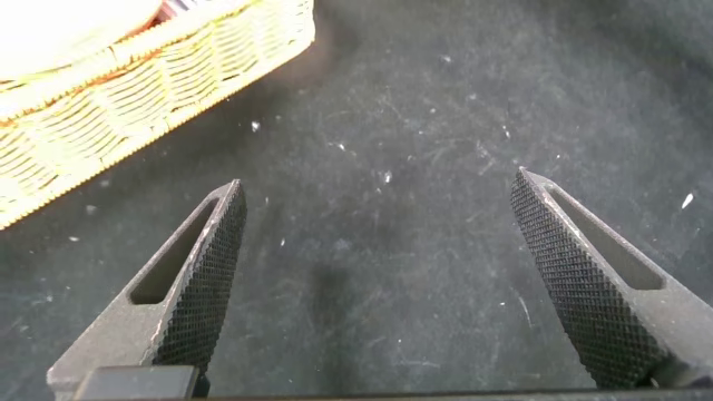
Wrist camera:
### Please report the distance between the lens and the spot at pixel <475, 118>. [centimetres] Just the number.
25.9

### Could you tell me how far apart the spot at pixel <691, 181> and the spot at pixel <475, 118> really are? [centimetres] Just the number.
17.4

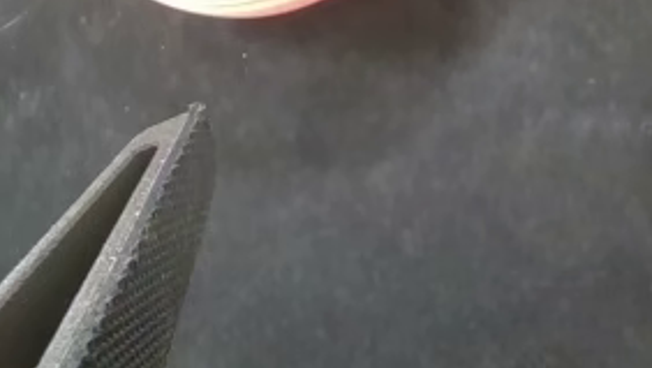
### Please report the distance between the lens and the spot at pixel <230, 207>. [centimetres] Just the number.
28.4

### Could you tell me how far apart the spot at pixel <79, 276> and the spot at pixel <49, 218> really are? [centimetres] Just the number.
22.1

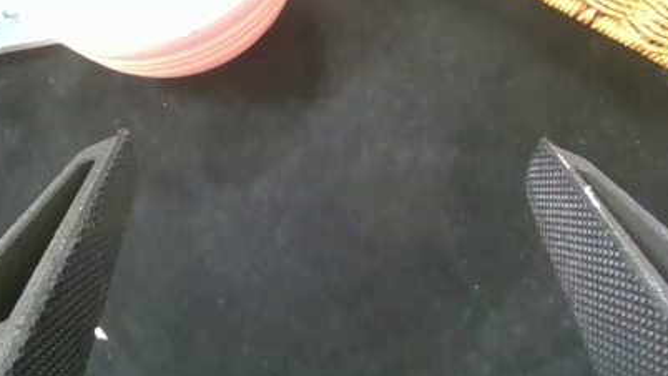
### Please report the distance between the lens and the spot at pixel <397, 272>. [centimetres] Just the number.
25.0

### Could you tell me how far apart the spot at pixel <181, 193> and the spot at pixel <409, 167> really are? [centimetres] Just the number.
11.7

